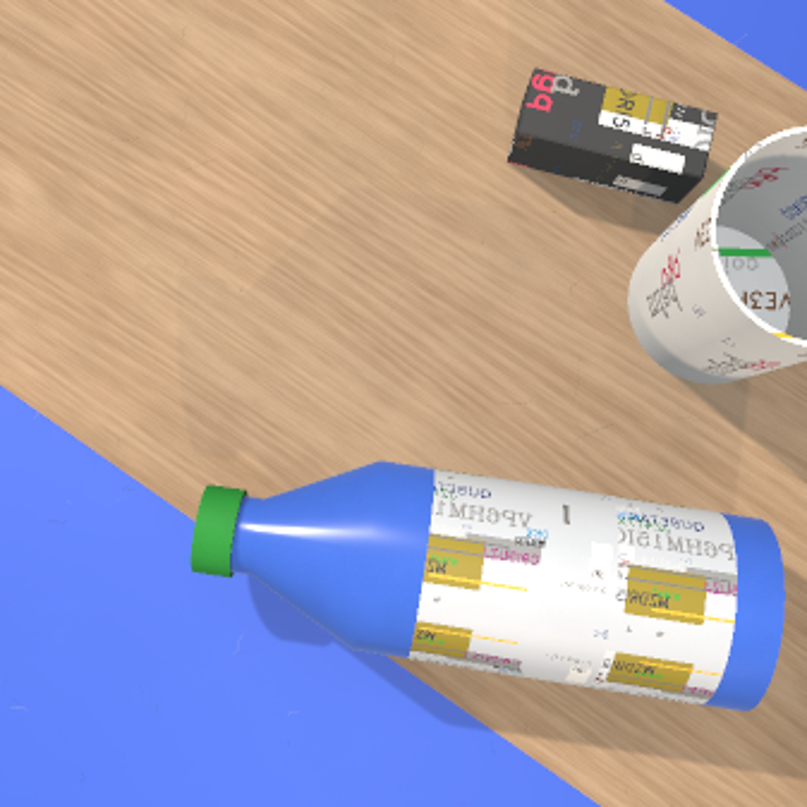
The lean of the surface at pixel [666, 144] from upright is 90 deg.
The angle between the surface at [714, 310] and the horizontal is 89 deg.
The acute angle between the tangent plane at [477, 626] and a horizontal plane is 29 deg.
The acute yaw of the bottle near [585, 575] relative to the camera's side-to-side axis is 9 deg.
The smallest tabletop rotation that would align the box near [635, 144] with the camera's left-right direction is 14 deg.
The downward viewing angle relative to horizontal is 85 deg.
